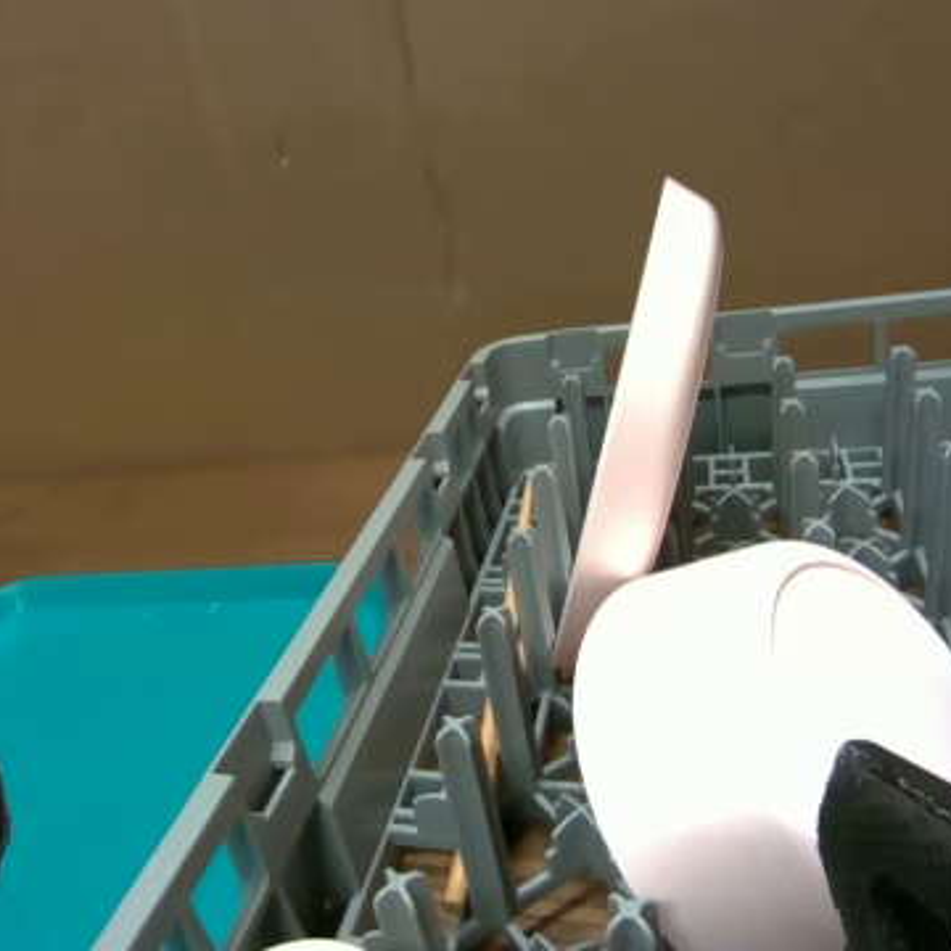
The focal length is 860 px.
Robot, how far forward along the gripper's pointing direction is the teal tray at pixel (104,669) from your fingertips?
Depth-wise, along the approach, the teal tray lies in front of the fingers by 12.0 inches.
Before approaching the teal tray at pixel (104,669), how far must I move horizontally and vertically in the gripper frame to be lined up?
The alignment correction needed for the teal tray at pixel (104,669) in the gripper's frame is 6.6 inches left and 8.7 inches down.
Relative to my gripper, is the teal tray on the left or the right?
In this image, the teal tray sits on the gripper's left.
